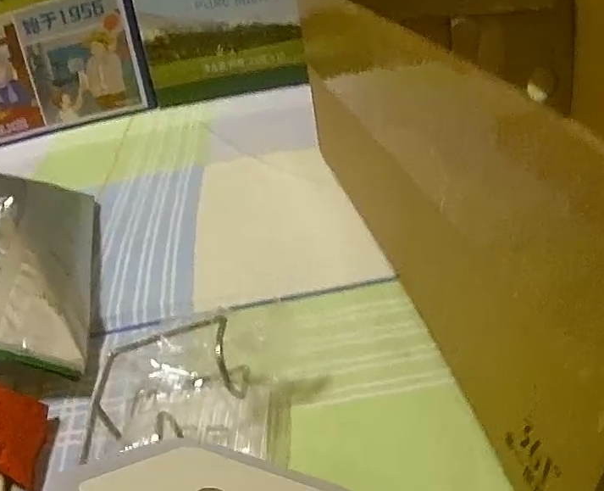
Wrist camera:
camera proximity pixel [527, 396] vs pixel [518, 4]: pixel [527, 396]
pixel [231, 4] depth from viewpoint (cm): 53.8
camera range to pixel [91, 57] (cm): 54.4
